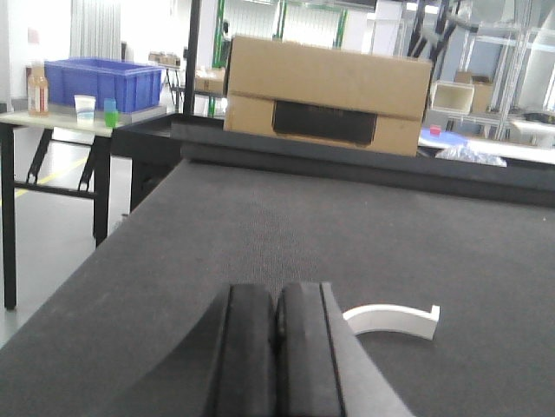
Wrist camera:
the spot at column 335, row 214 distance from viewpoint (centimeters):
76.6
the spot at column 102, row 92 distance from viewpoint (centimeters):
149.8
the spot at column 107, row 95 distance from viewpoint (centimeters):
150.0
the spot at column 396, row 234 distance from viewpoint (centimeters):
70.3
